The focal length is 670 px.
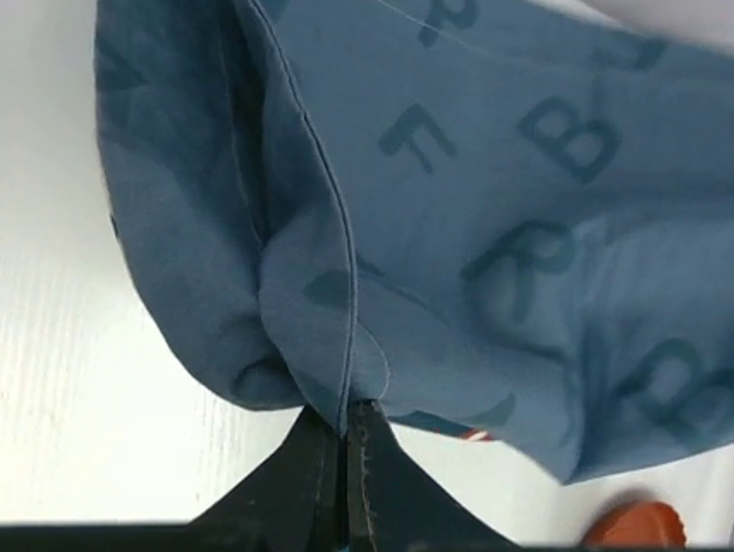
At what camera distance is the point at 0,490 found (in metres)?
0.304

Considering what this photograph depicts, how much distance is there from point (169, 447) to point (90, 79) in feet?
0.614

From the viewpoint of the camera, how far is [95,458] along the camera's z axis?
0.327m

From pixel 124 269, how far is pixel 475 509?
0.314 meters

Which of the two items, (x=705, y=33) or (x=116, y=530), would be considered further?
(x=705, y=33)

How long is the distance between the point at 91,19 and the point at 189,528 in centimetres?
32.1

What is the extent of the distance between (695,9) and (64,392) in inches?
18.92

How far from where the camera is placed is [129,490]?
339 mm

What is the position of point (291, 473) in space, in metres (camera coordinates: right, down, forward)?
(-0.011, 0.028, 0.093)

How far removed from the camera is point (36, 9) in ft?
0.954

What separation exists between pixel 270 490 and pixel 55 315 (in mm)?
260

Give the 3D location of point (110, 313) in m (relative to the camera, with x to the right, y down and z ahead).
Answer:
(-0.126, 0.019, 0.324)

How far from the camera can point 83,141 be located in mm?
308

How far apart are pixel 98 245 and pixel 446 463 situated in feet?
0.916

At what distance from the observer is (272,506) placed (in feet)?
0.267

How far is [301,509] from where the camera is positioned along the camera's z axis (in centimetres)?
8.0

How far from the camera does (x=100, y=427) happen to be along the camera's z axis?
0.327 metres

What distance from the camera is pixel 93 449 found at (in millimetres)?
326

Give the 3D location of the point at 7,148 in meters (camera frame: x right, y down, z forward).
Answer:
(-0.158, -0.056, 0.290)
